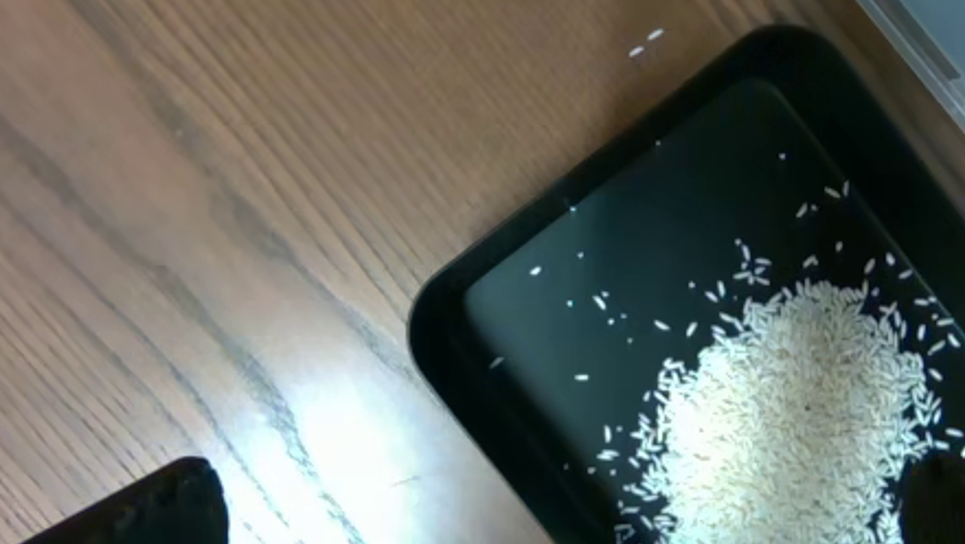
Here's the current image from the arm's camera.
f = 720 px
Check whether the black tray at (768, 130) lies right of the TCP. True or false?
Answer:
true
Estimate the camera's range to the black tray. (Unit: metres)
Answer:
about 0.290 m
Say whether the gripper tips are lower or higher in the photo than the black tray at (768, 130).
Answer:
lower
